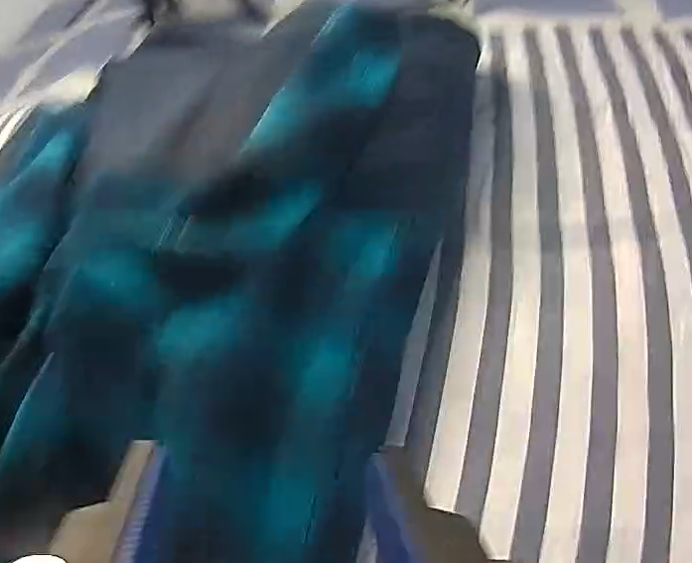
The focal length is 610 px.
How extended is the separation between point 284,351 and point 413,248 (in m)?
0.066

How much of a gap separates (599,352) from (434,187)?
0.319 feet

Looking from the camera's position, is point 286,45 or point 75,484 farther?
point 286,45

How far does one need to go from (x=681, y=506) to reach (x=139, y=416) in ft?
0.643

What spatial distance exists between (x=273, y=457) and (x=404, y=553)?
113mm

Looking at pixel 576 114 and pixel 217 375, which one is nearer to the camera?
pixel 217 375

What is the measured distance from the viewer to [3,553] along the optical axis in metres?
0.173

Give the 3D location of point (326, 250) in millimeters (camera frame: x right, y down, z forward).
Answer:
(-7, -12, 230)

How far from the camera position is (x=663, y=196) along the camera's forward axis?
26.1cm

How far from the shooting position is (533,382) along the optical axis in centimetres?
22.4

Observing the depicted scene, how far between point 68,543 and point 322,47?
0.249 m

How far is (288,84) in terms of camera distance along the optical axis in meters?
0.267

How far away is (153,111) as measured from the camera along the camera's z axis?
366mm

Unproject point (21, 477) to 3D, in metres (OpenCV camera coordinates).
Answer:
(-0.115, 0.072, 0.188)

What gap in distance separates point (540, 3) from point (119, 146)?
0.311 m

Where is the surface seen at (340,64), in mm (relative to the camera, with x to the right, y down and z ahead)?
(-1, -100, 267)

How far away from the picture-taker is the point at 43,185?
320 millimetres

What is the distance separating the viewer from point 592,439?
204 mm

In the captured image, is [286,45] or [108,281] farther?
[286,45]

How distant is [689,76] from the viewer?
1.011 ft

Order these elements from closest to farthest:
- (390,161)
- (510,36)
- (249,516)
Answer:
(249,516) < (390,161) < (510,36)

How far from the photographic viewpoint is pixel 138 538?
0.273ft

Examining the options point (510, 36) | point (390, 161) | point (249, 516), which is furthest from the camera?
point (510, 36)
